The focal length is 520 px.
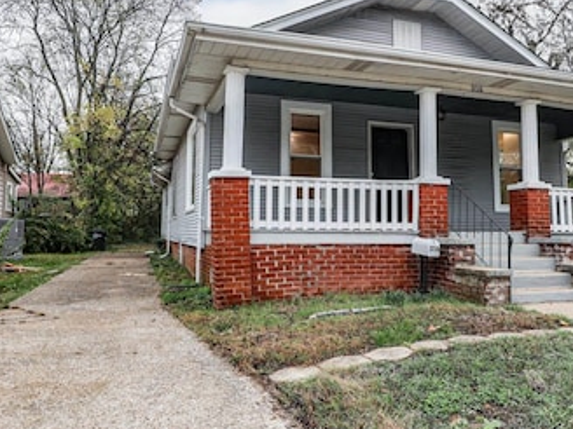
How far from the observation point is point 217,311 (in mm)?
6147

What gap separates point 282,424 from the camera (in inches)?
111

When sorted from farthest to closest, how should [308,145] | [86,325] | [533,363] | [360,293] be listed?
[308,145] → [360,293] → [86,325] → [533,363]

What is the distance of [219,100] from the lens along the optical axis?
313 inches

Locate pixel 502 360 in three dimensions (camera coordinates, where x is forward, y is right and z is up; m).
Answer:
(3.56, 1.51, -1.01)

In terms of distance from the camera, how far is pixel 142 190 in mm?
24367

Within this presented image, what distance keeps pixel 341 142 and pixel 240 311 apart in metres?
4.18

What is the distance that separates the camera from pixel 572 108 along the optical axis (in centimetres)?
863

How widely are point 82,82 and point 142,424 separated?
2244 centimetres

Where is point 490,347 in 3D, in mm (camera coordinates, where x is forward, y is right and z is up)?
(3858, 1539, -1001)

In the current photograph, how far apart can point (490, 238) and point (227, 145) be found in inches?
181

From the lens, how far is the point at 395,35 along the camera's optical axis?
9.19 metres

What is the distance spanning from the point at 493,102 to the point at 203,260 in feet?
18.7

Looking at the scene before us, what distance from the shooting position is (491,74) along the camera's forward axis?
711cm

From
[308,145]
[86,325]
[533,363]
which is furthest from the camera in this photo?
[308,145]

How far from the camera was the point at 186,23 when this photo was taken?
5.84 metres

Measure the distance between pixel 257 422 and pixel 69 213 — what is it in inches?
761

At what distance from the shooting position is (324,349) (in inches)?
160

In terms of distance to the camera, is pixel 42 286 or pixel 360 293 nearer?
pixel 360 293

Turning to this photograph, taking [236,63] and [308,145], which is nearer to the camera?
[236,63]

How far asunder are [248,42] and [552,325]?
446 centimetres

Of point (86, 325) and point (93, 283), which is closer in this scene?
point (86, 325)

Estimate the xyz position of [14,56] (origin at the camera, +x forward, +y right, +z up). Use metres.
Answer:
(22.79, -11.64, 6.86)
